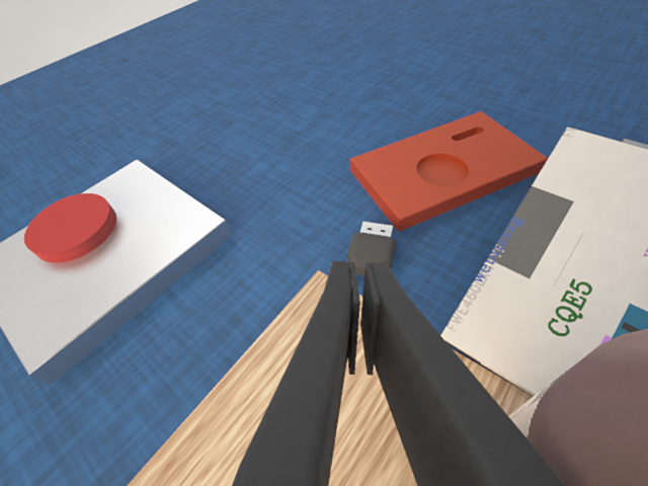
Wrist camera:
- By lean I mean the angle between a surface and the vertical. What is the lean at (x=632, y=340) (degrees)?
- roughly 30°
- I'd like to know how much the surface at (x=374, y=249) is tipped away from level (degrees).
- roughly 0°
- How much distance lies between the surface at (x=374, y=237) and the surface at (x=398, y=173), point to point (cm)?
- roughly 5 cm
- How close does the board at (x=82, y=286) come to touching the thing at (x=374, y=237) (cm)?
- roughly 6 cm
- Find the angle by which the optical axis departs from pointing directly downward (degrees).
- roughly 39°
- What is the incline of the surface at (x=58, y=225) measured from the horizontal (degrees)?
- roughly 0°
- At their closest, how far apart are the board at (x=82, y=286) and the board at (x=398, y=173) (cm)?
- roughly 7 cm
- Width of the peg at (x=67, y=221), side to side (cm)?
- roughly 4 cm
